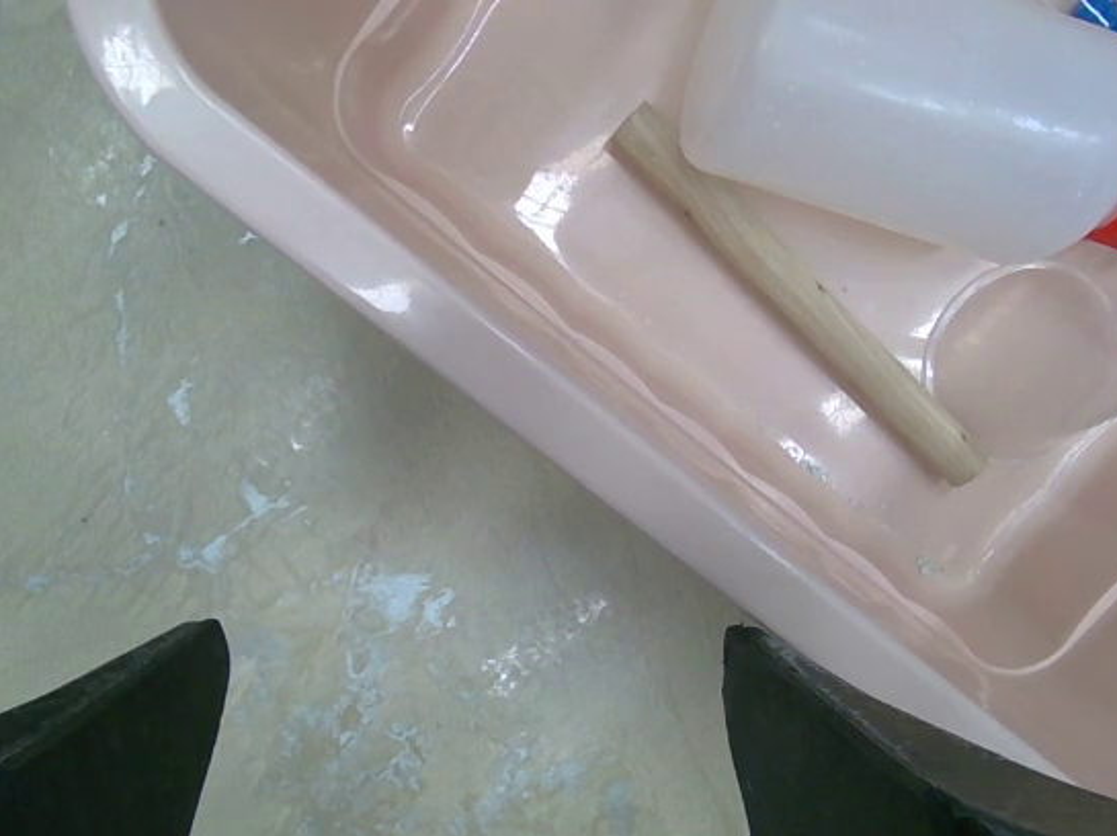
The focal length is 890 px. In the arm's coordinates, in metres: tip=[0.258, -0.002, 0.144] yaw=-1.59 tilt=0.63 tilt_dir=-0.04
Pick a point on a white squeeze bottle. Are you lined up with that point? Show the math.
White squeeze bottle: pixel (947, 117)
Spot straight below the gripper: (485, 482)
Error right in the image ≈ 0.110 m
Error up in the image ≈ 0.100 m
Image right, in the arm's axes = (cos(yaw), sin(yaw)) = (cos(-1.59), sin(-1.59)) = (-0.019, -1.000)
Image up, in the arm's axes = (-sin(yaw), cos(yaw)) = (1.000, -0.019)
Move = error right × image right + error up × image up = 0.110 × (-0.019, -1.000) + 0.100 × (1.000, -0.019) = (0.098, -0.112) m
Target = tip + move = (0.258, -0.002) + (0.098, -0.112) = (0.356, -0.114) m
Distance to move = √(0.098² + (-0.112)²) = 0.149 m
Lined up (within 0.02 m)? 0.149 ≥ 0.02, so no
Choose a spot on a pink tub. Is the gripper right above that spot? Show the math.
Pink tub: pixel (1103, 605)
Spot straight below the gripper: (485, 482)
Error right in the image ≈ 0.183 m
Error up in the image ≈ -0.029 m
Image right, in the arm's axes = (cos(yaw), sin(yaw)) = (cos(-1.59), sin(-1.59)) = (-0.019, -1.000)
Image up, in the arm's axes = (-sin(yaw), cos(yaw)) = (1.000, -0.019)
Move = error right × image right + error up × image up = 0.183 × (-0.019, -1.000) + (-0.029) × (1.000, -0.019) = (-0.032, -0.182) m
Target = tip + move = (0.258, -0.002) + (-0.032, -0.182) = (0.226, -0.184) m
Distance to move = √((-0.032)² + (-0.182)²) = 0.185 m
Lined up (within 0.02 m)? 0.185 ≥ 0.02, so no
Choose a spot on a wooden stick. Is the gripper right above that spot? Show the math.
Wooden stick: pixel (886, 390)
Spot straight below the gripper: (485, 482)
Error right in the image ≈ 0.122 m
Error up in the image ≈ 0.030 m
Image right, in the arm's axes = (cos(yaw), sin(yaw)) = (cos(-1.59), sin(-1.59)) = (-0.019, -1.000)
Image up, in the arm's axes = (-sin(yaw), cos(yaw)) = (1.000, -0.019)
Move = error right × image right + error up × image up = 0.122 × (-0.019, -1.000) + 0.030 × (1.000, -0.019) = (0.028, -0.123) m
Target = tip + move = (0.258, -0.002) + (0.028, -0.123) = (0.286, -0.125) m
Distance to move = √(0.028² + (-0.123)²) = 0.126 m
Lined up (within 0.02 m)? 0.126 ≥ 0.02, so no
